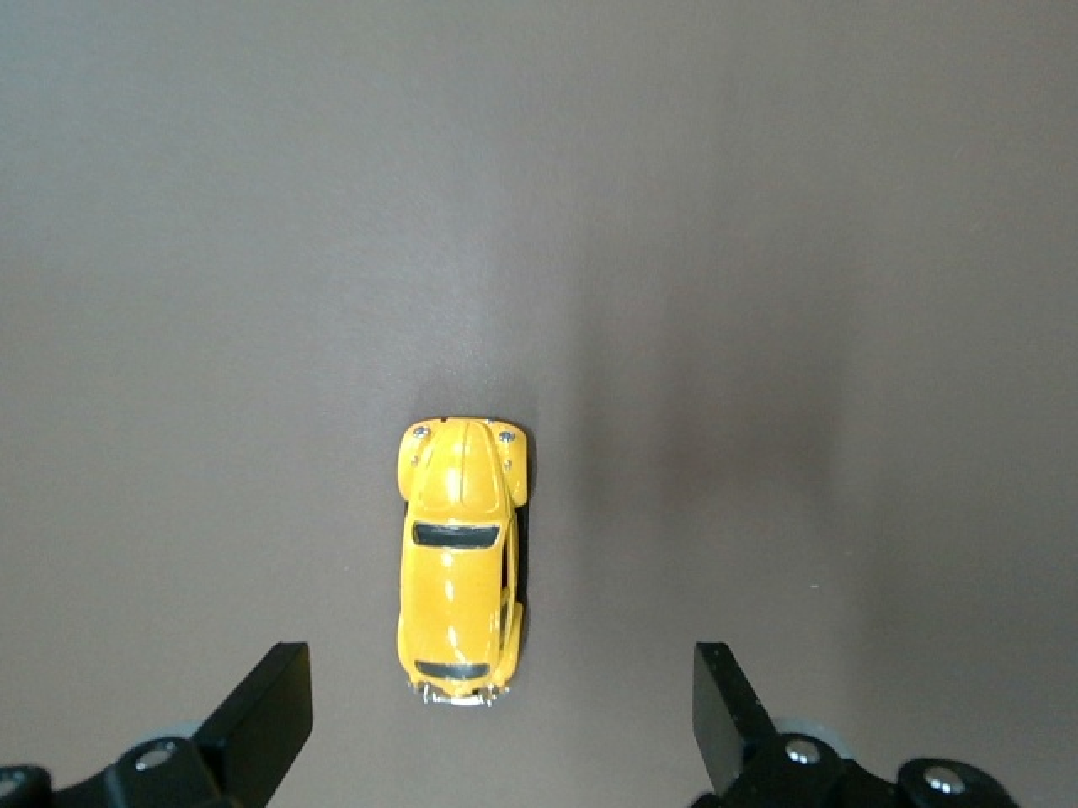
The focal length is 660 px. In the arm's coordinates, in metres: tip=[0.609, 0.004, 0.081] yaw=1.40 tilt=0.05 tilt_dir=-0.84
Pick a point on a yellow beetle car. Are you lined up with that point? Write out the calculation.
Yellow beetle car: at (462, 467)
Going straight down, the gripper lands at: (519, 569)
Gap right in the image ~ -0.018 m
Gap up in the image ~ 0.036 m
Image right, in the arm's axes = (cos(yaw), sin(yaw)) = (cos(1.40), sin(1.40)) = (0.170, 0.985)
Image up, in the arm's axes = (-sin(yaw), cos(yaw)) = (-0.985, 0.170)
Move = gap right * image right + gap up * image up = -0.018 * (0.170, 0.985) + 0.036 * (-0.985, 0.170) = (-0.039, -0.012) m
Goal = tip + move = (0.609, 0.004) + (-0.039, -0.012) = (0.570, -0.008) m
Length of the move = sqrt((-0.039)**2 + (-0.012)**2) = 0.041 m
Lined up (within 0.02 m)? 0.041 >= 0.02, so no
